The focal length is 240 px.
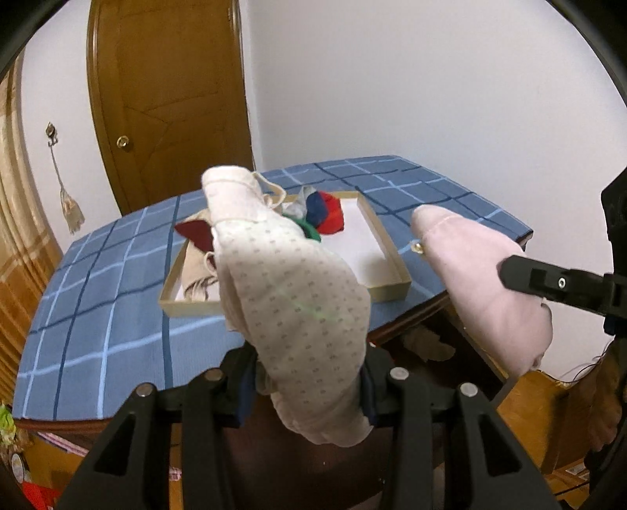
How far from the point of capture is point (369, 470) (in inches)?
8.73

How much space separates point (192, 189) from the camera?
1257 mm

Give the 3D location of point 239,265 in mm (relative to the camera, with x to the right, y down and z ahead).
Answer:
(-23, -1, 80)

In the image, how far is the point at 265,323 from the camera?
3.13 inches

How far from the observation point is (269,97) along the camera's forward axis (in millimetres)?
1140

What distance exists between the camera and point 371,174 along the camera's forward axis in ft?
1.990

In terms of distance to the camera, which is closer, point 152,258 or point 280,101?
point 152,258

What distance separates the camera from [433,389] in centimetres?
6.9

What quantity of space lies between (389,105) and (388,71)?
5.58 inches

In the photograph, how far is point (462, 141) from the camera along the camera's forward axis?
1.923 feet

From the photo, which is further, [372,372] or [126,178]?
[126,178]

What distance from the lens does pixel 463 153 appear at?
608 mm

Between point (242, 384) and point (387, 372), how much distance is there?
52 mm

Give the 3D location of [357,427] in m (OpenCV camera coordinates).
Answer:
(0.022, 0.070, 0.087)

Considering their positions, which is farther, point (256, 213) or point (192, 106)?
point (192, 106)

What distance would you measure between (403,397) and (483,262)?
93 millimetres

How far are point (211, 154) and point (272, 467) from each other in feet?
4.826

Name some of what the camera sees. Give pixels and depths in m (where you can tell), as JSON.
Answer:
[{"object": "shallow cardboard tray", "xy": [392, 292], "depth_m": 0.264}, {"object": "blue checked counter", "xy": [98, 298]}]
